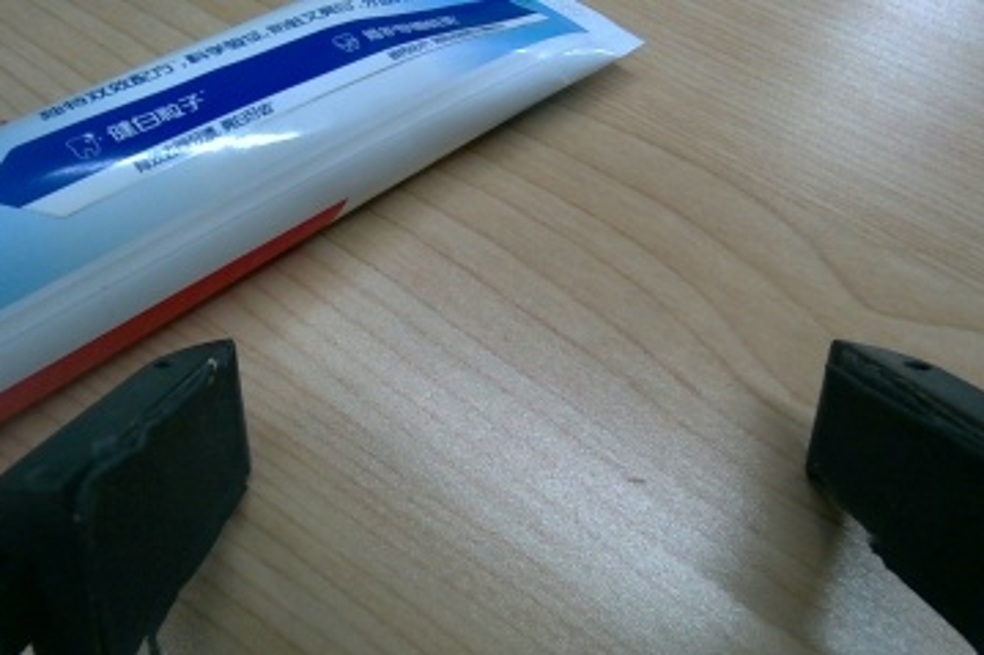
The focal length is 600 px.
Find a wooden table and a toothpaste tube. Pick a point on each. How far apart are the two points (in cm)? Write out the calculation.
Wooden table: at (607, 412), depth ~ 10.3 cm
Toothpaste tube: at (234, 124), depth ~ 9.7 cm
Gap in the image plane ~ 7.9 cm
Depth gap = 10.3 - 9.7 = 0.6 cm
Distance = sqrt(gap in the image plane**2 + depth gap**2) = sqrt(7.9**2 + 0.6**2) = 7.9 cm
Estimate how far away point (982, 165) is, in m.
0.126
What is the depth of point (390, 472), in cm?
9.9
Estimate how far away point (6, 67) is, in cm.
14.3
